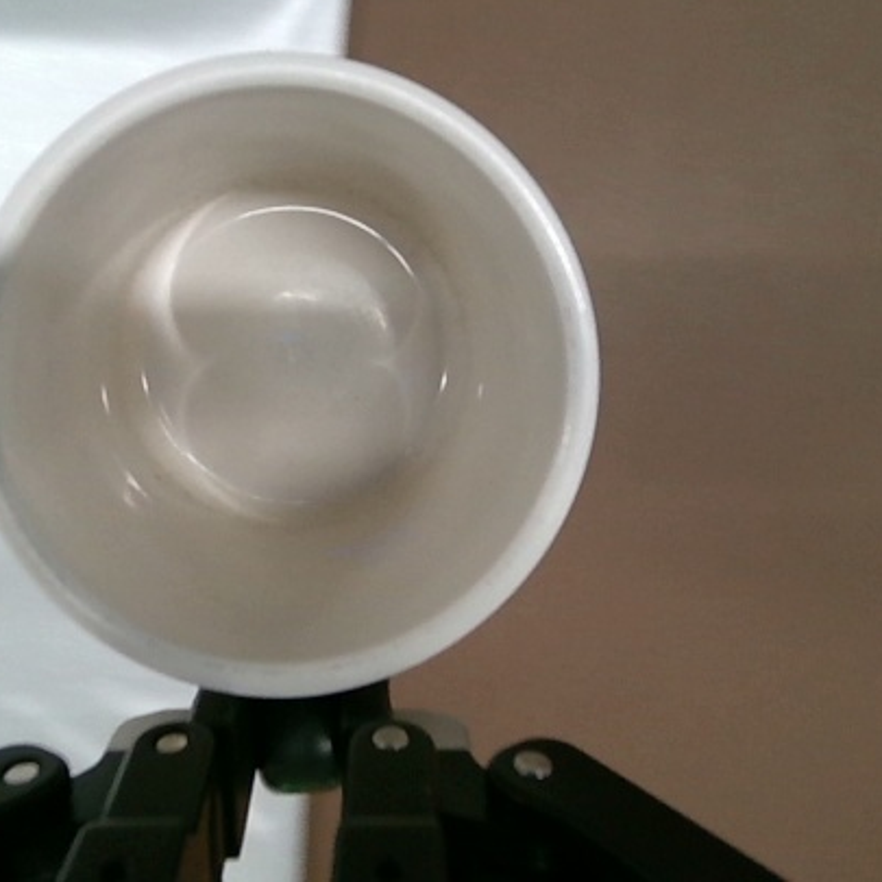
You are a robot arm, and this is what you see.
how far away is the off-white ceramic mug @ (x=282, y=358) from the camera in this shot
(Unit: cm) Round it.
Around 21 centimeters
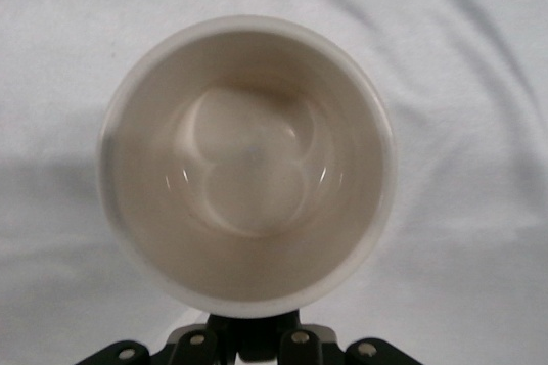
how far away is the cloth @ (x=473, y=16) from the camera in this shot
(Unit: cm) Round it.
Around 29 centimeters
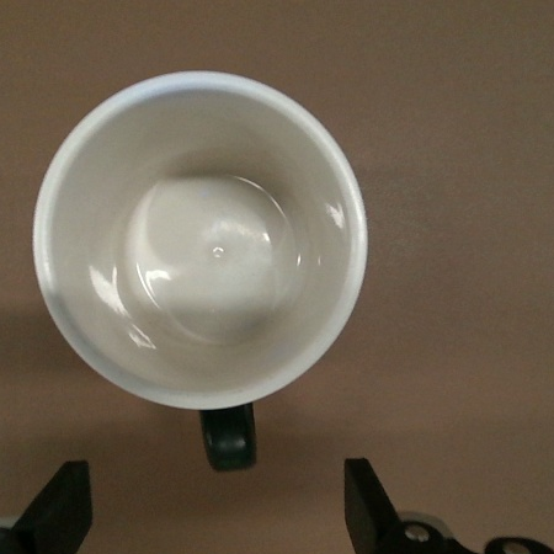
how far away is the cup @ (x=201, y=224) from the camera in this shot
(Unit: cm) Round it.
Around 22 centimeters
